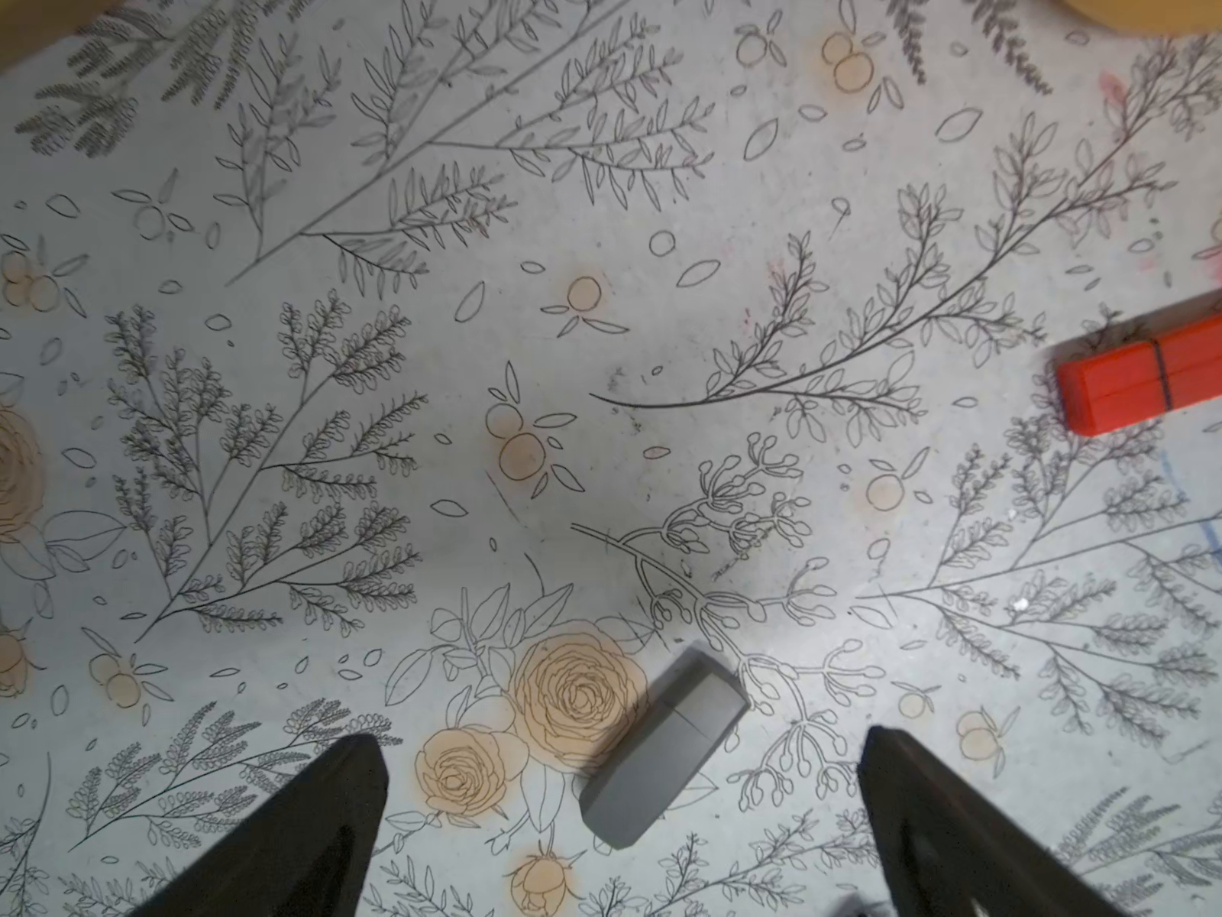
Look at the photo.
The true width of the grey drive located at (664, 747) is 2.0 centimeters.
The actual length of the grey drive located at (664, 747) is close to 5.5 centimeters.
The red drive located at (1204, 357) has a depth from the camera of 11.5 centimeters.
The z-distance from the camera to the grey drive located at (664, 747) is 13.5 centimeters.
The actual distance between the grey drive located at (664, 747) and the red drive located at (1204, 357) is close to 15.1 centimeters.
